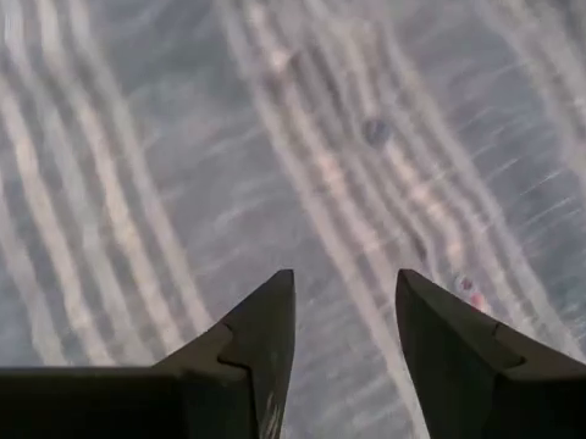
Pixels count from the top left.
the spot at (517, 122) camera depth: 0.22 m
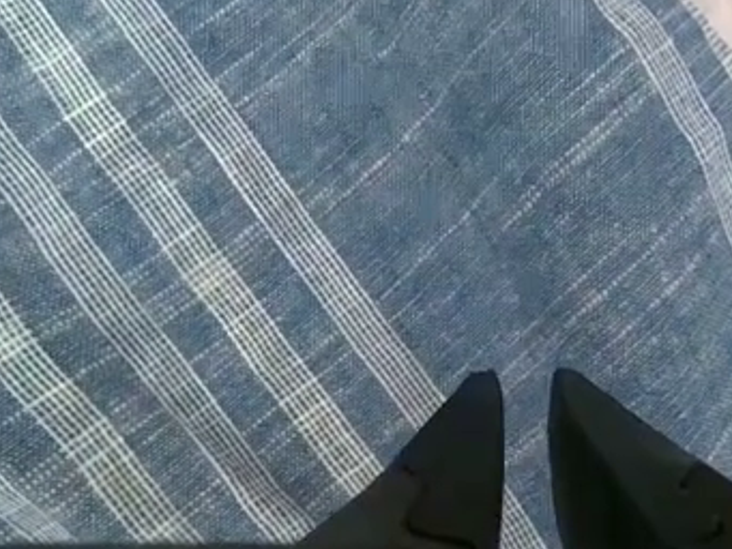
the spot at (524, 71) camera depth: 0.14 m
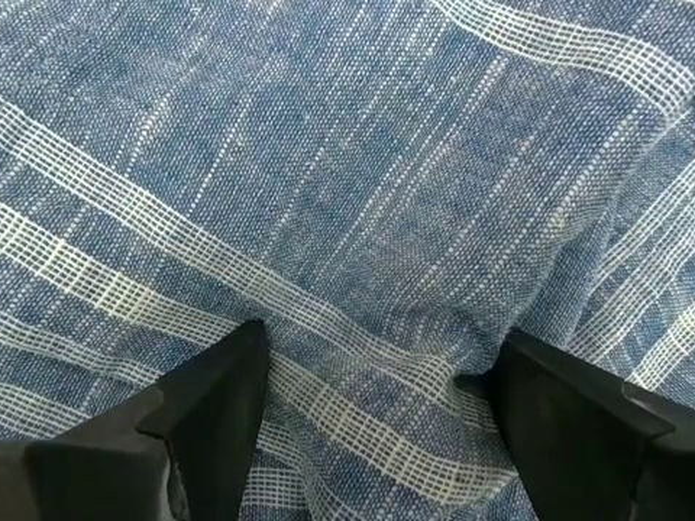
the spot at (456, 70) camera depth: 0.09 m
